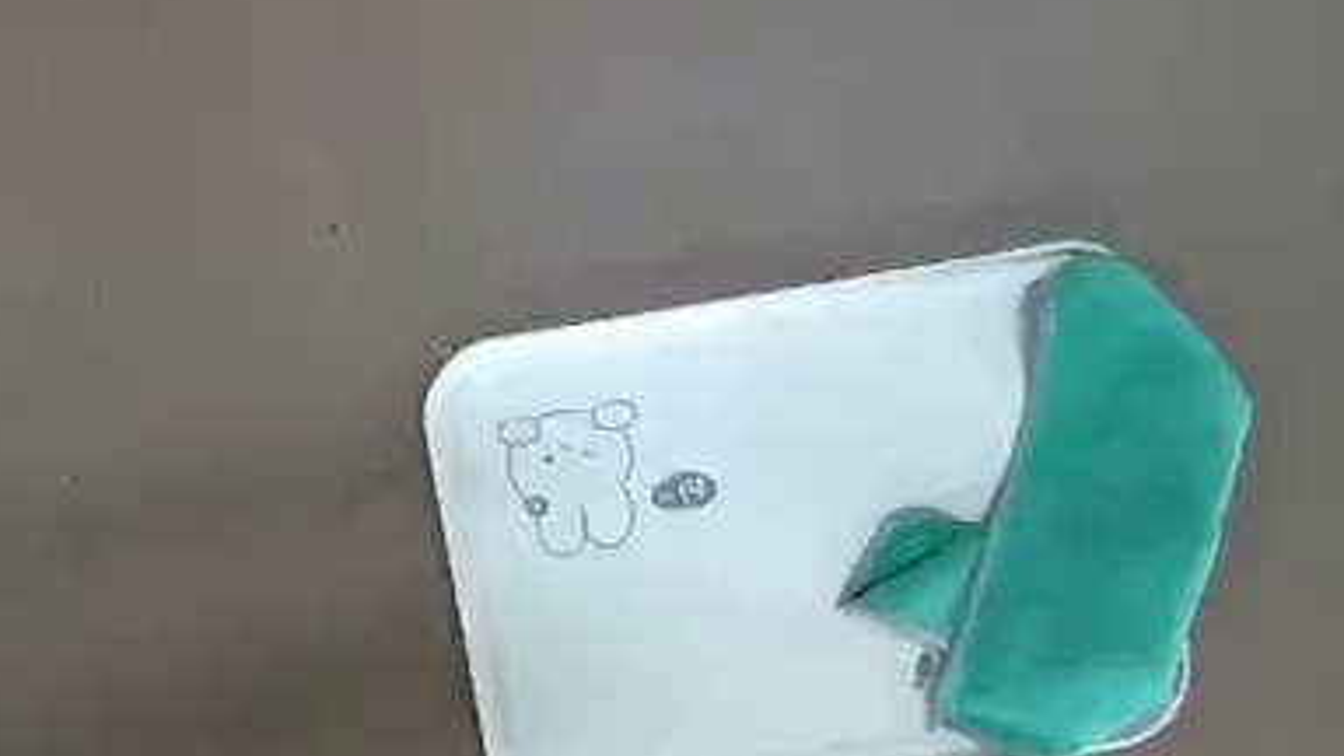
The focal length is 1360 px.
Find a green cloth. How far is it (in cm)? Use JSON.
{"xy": [1058, 603], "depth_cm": 56.2}
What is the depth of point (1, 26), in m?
0.564
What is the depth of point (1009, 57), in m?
0.563
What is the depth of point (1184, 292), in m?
0.574
